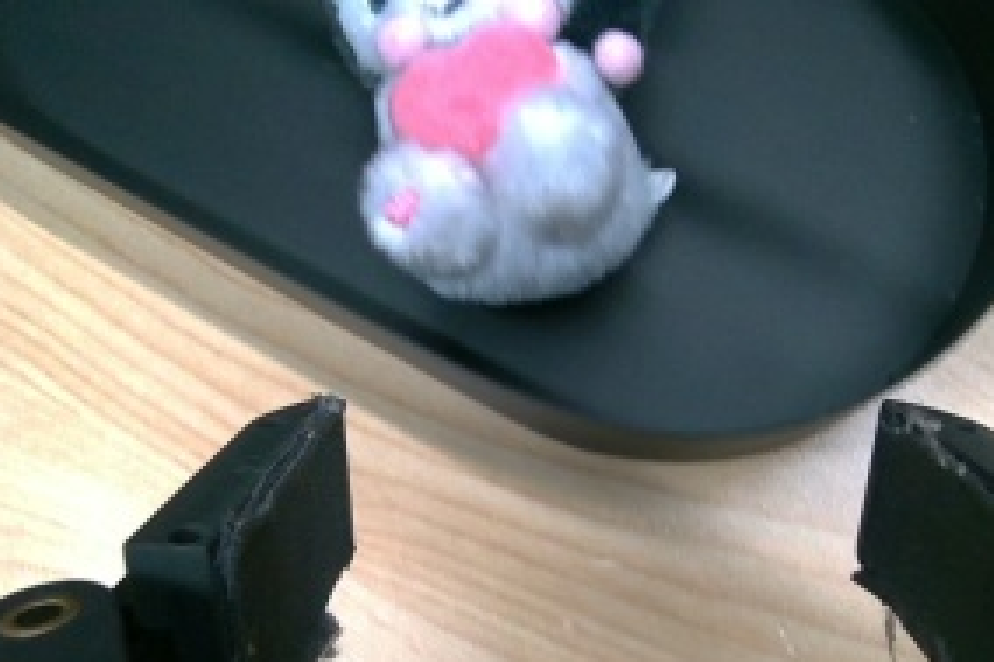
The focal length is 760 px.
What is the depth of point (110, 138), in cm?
19.6
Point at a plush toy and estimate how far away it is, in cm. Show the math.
Location: (512, 190)
Opposite edges: (368, 161), (623, 119)
Span in pixels = sqrt((623 - 368)^2 + (161 - 119)^2) = 258 px
True span ≈ 4.8 cm
Distance = focal length * true span / span in pixels = 760 * 4.8 / 258 = 14.1 cm
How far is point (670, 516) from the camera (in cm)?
16.8
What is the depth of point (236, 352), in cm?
18.2
